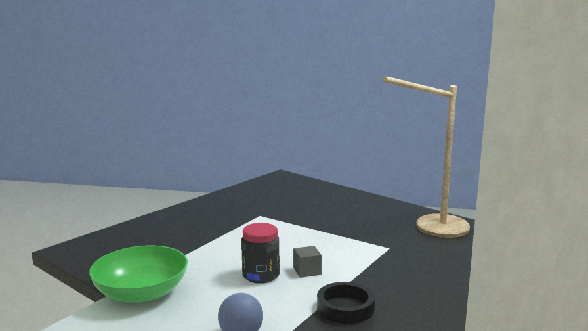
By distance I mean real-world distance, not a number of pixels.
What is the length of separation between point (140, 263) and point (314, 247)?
33.1 centimetres

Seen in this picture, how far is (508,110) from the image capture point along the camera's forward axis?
48.9 centimetres

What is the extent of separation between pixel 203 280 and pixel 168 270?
0.066m

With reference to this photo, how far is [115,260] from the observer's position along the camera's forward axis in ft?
3.602

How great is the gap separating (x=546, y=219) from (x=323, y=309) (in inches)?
17.61

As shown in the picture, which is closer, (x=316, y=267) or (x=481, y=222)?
(x=481, y=222)

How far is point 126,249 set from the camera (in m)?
1.113

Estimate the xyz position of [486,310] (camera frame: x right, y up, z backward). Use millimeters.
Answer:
(176, -133, -543)

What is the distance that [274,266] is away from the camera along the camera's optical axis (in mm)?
1086

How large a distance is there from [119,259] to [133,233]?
212 mm

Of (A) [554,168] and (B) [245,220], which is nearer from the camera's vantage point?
(A) [554,168]

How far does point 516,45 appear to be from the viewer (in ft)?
1.555

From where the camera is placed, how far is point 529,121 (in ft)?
1.739

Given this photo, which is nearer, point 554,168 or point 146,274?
point 554,168

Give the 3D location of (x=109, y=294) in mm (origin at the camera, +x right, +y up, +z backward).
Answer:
(-306, -214, -984)

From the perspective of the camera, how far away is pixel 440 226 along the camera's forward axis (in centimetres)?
130.7

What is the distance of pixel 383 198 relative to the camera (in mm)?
1523
